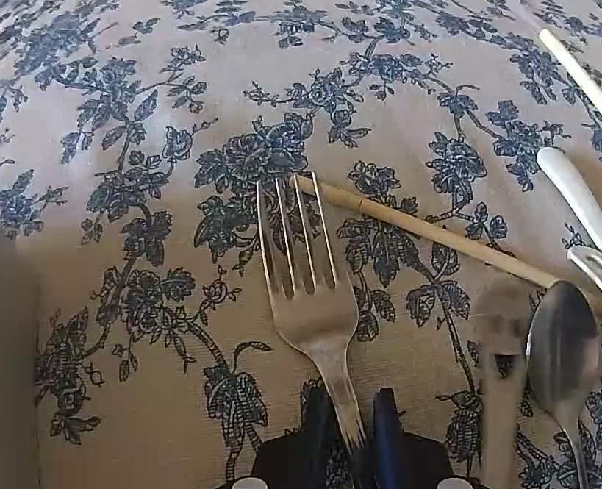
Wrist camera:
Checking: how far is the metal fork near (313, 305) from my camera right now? 5.6 inches
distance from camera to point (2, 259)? 4.8 inches
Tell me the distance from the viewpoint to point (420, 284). 5.7 inches
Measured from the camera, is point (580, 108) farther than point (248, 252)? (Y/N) Y
